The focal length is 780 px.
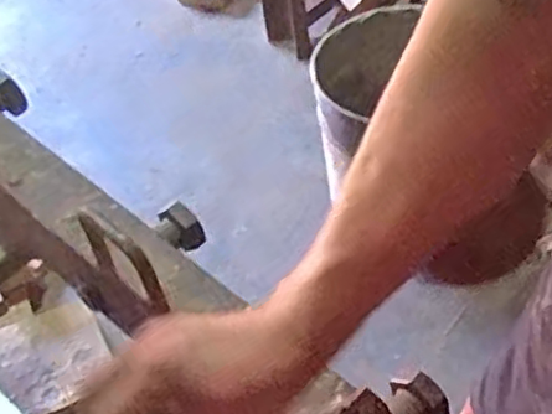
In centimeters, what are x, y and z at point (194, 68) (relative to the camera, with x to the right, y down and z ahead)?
(-19.2, -32.7, 186.4)

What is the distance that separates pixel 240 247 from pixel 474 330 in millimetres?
520

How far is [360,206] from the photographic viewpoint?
0.42 meters

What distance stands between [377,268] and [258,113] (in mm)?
1395

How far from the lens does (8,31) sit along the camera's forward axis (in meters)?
2.00

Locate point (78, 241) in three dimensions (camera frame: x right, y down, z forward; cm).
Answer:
(-15.4, 2.7, 61.8)

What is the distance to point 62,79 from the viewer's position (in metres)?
1.88

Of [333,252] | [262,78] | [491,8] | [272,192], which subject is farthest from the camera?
[262,78]

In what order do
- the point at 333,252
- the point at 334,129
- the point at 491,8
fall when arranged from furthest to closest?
the point at 334,129 → the point at 333,252 → the point at 491,8

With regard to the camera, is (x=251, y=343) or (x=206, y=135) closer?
(x=251, y=343)

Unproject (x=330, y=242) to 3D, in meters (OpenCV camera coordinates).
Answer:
(0.030, 0.019, 0.420)

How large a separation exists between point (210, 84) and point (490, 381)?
1162 millimetres

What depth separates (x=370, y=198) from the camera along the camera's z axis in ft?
1.36

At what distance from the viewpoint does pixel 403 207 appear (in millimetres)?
416

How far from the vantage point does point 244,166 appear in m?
1.70

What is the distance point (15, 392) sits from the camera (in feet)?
4.25

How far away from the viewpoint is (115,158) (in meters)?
1.70

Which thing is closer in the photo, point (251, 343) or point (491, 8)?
point (491, 8)

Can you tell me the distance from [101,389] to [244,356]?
8.4 centimetres

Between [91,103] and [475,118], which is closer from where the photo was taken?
[475,118]

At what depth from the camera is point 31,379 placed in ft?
4.34

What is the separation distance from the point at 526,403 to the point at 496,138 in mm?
432

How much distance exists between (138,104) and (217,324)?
1.43m
